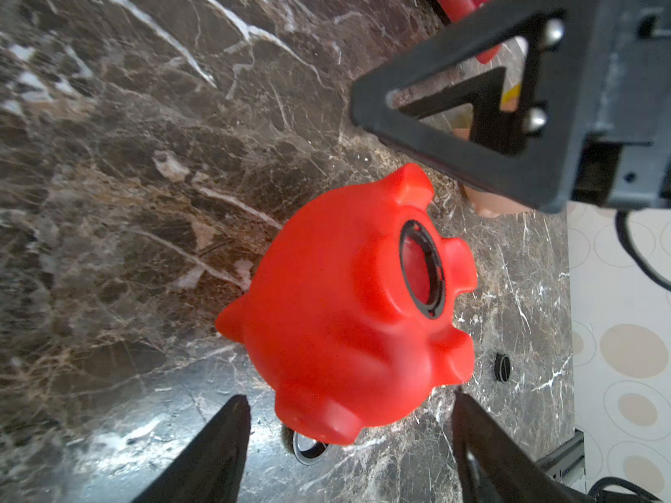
- camera to the point at column 30, row 189 distance pls
- About 12.2 cm.
- Please report the distance between the lens and the point at column 88, row 400.
- About 12.8 cm.
- Taking depth into account, what's the distance between the point at column 628, row 421 and the point at column 227, row 247?
- About 86.1 cm.
- is the camera less than 9 cm away from the point at column 227, row 247
- Nope.
- Is the gap between the camera and the point at column 628, row 421 smaller than 100 cm?
- Yep.
- Which is the closer of the two, the point at column 396, row 261 or the point at column 149, row 249?
- The point at column 396, row 261.
